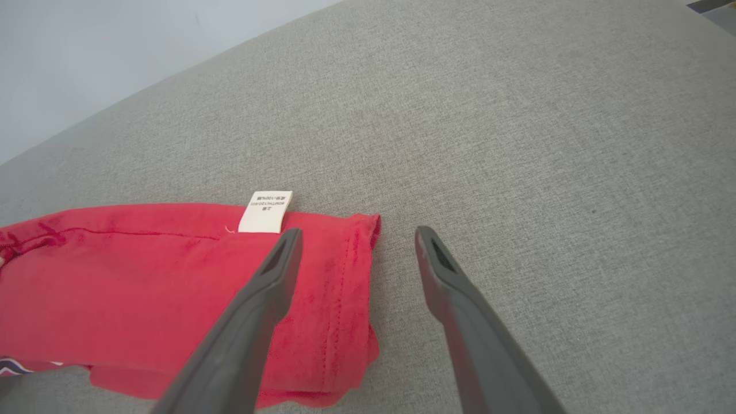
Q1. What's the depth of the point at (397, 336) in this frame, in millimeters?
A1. roughly 151 millimeters

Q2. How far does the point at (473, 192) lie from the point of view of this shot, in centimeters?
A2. roughly 17 centimeters

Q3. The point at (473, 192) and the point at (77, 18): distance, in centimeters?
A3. roughly 63 centimeters

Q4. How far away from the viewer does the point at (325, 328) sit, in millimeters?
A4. roughly 128 millimeters

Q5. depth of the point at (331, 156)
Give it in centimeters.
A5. roughly 20 centimeters

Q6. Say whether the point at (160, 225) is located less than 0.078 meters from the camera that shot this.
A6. no

